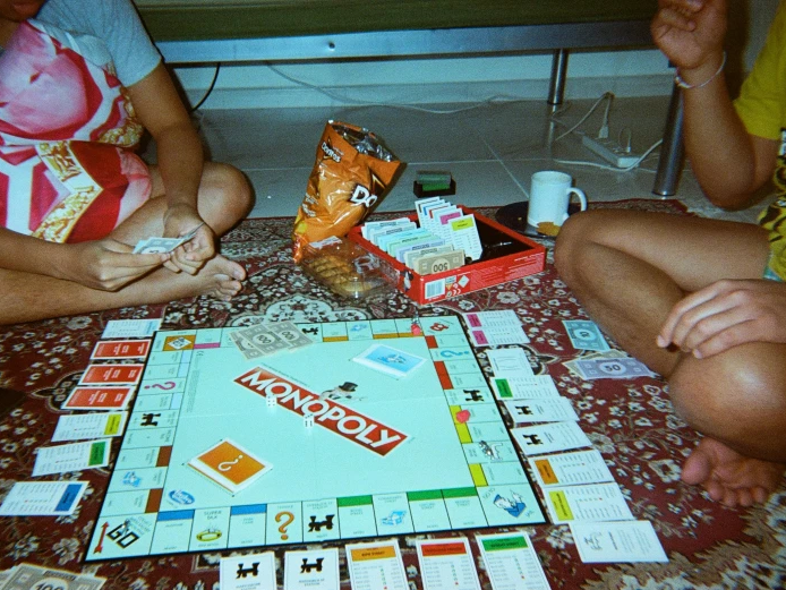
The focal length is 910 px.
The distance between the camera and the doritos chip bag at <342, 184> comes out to 1.50 metres.
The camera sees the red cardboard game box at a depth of 1.41 metres.
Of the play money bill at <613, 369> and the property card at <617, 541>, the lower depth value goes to the property card.
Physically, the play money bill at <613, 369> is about 0.10 metres in length.
